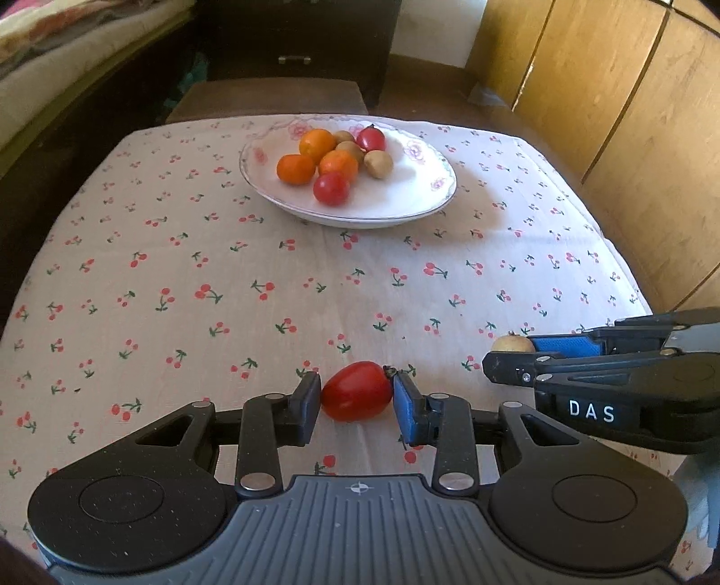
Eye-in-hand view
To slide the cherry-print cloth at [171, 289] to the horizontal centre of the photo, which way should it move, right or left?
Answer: right
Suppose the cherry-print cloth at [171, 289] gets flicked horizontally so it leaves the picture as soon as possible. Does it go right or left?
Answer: left
